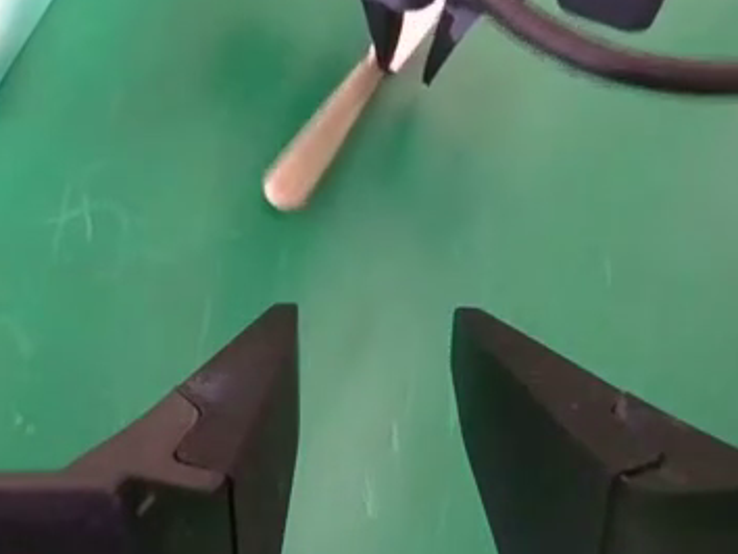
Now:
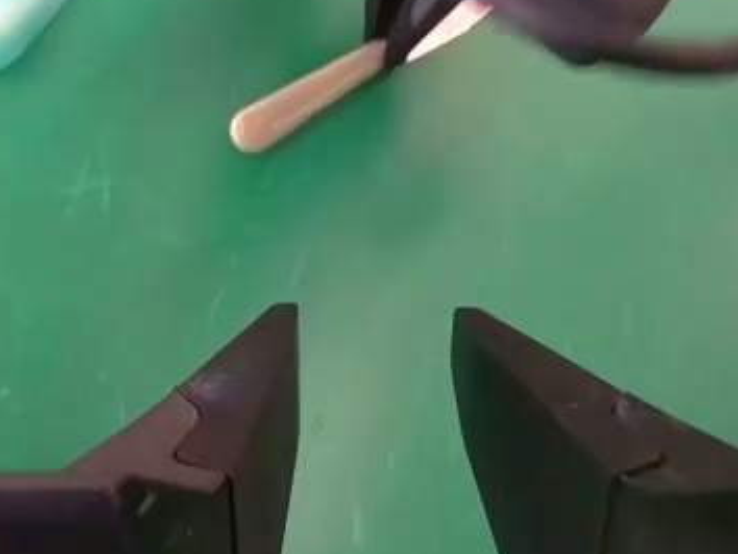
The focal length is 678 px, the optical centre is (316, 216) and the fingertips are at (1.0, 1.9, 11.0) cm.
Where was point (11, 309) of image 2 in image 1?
[13, 342]
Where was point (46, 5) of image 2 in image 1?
[7, 51]
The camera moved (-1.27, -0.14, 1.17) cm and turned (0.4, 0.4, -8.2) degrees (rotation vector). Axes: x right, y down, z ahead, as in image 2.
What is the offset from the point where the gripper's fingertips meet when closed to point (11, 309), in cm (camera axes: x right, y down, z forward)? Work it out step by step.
Match in image 1: (13, 342)
Lens distortion: small
Without the rotation = (13, 342) rotated by (-0.4, -0.4, 8.2) degrees = (-8, 302)
Parallax in x = -8 - 11 = -19 px
Pixels from centre = -8 - 316 = -324 px
Depth = (focal length · move right - pixels from centre · move ahead) / parallax = (678 · (-1.27) - (-324) · 1.17) / (-19) = (-861.06 - (-379.08)) / (-19) = -481.98 / (-19) = 25.4 cm
Right of the camera = (x - centre x) · depth / focal length = (11 - 316) · 25.4 / 678 = -11.4 cm
Down from the camera = (y - centre y) · depth / focal length = (309 - 216) · 25.4 / 678 = 3.5 cm
From the fingertips = (right, down, depth) - fingertips = (-11.4, 3.5, 25.4) - (1.0, 1.9, 11.0) = (-12.4, 1.6, 14.4) cm
Would the fingertips close on that exact spot? no
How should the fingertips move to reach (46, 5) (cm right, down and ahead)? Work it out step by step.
Match in image 1: (7, 51)
Lens distortion: small
Without the rotation = (7, 51) rotated by (-0.4, -0.4, 8.2) degrees = (28, 13)
Parallax in x = 28 - 46 = -18 px
Pixels from centre = 28 - 316 = -288 px
Depth = (focal length · move right - pixels from centre · move ahead) / parallax = (678 · (-1.27) - (-288) · 1.17) / (-18) = (-861.06 - (-336.96)) / (-18) = -524.1 / (-18) = 29.1 cm
Right of the camera ≈ -11.7 cm
Down from the camera ≈ -9.2 cm
From the fingertips = (right, down, depth) - fingertips = (-11.7, -9.2, 29.1) - (1.0, 1.9, 11.0) = (-12.7, -11.1, 18.1) cm
Would the fingertips close on that exact spot? no
